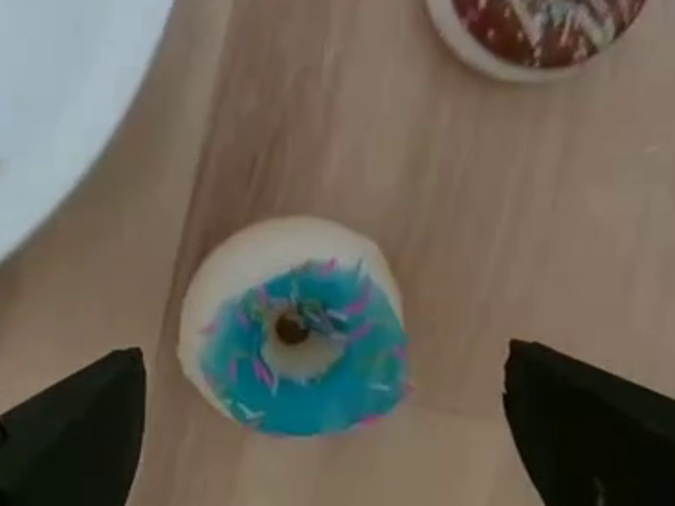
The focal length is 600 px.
Do you know how wide the small blue donut @ (331,294) is, in metres?
Answer: ~0.04 m
Jaw opening for the small whitish donut @ (290,325), in metres?
Answer: ~0.05 m
Report the depth value at the small blue donut @ (331,294). Answer in metres.
Answer: ~0.12 m
